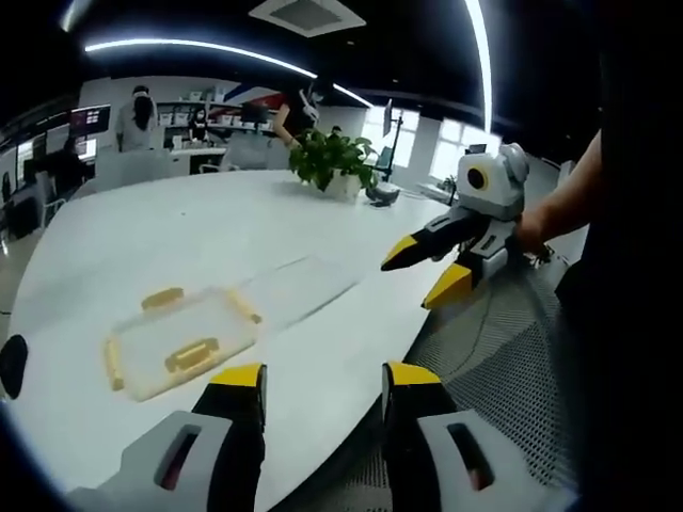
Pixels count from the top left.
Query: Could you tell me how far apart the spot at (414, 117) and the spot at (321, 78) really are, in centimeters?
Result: 469.7
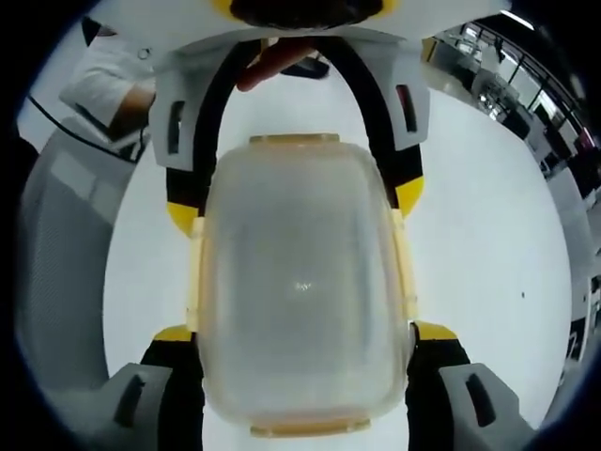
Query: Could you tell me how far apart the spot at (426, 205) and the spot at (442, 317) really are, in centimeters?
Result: 12.4
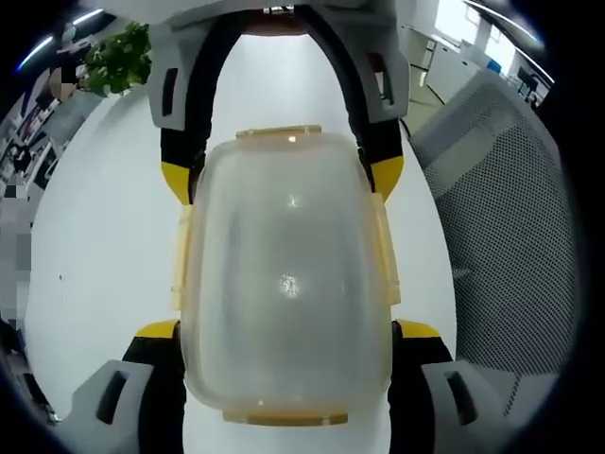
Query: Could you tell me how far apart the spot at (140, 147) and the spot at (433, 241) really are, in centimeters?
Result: 45.5
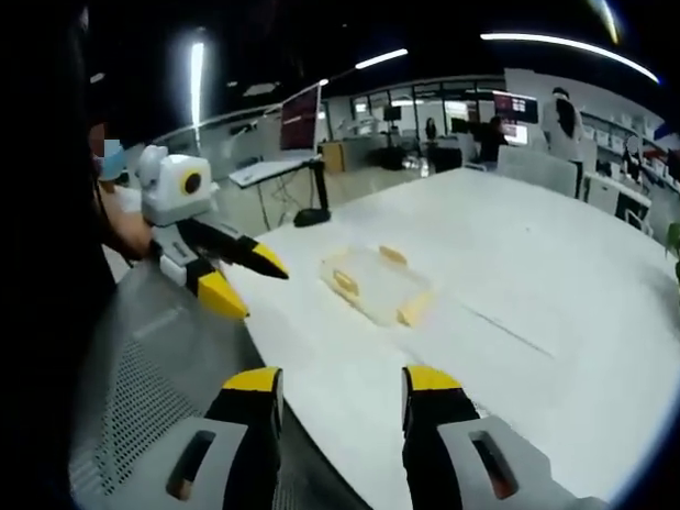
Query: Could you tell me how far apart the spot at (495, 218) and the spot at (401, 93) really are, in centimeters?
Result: 574.4
